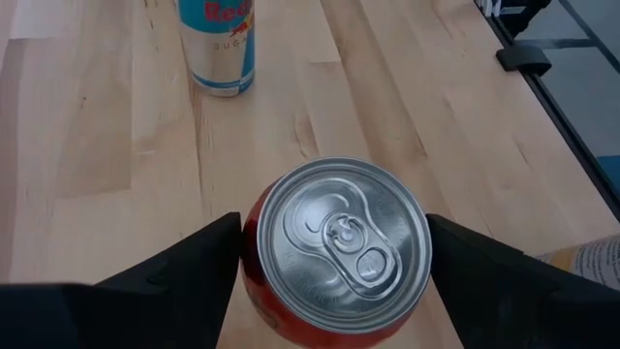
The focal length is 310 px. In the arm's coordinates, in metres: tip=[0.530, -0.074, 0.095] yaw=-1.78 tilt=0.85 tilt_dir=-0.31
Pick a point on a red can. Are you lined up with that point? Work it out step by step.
Red can: pixel (333, 257)
Spot straight below the gripper: (341, 231)
Gap right in the image ≈ -0.007 m
Gap up in the image ≈ -0.013 m
Image right, in the arm's axes = (cos(yaw), sin(yaw)) = (cos(-1.78), sin(-1.78)) = (-0.208, -0.978)
Image up, in the arm's axes = (-sin(yaw), cos(yaw)) = (0.978, -0.208)
Move = gap right · image right + gap up · image up = -0.007 · (-0.208, -0.978) + (-0.013) · (0.978, -0.208) = (-0.011, 0.010) m
Goal = tip + move = (0.530, -0.074) + (-0.011, 0.010) = (0.519, -0.064) m
Distance to move = √((-0.011)² + 0.010²) = 0.015 m
Lined up (within 0.02 m)? 0.015 < 0.02, so yes
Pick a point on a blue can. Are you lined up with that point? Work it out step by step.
Blue can: pixel (218, 44)
Spot straight below the gripper: (341, 231)
Gap right in the image ≈ -0.069 m
Gap up in the image ≈ 0.143 m
Image right, in the arm's axes = (cos(yaw), sin(yaw)) = (cos(-1.78), sin(-1.78)) = (-0.208, -0.978)
Image up, in the arm's axes = (-sin(yaw), cos(yaw)) = (0.978, -0.208)
Move = gap right · image right + gap up · image up = -0.069 · (-0.208, -0.978) + 0.143 · (0.978, -0.208) = (0.154, 0.038) m
Goal = tip + move = (0.530, -0.074) + (0.154, 0.038) = (0.684, -0.036) m
Distance to move = √(0.154² + 0.038²) = 0.159 m
Lined up (within 0.02 m)? 0.159 ≥ 0.02, so no
